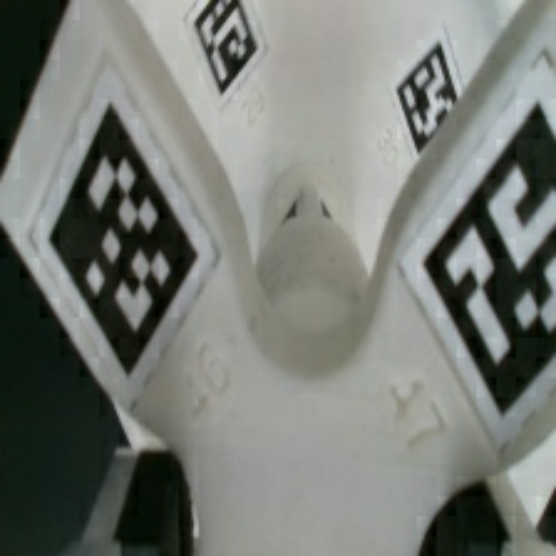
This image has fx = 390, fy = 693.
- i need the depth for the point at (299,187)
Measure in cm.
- 16.0 cm
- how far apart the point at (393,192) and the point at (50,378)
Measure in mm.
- 183 mm
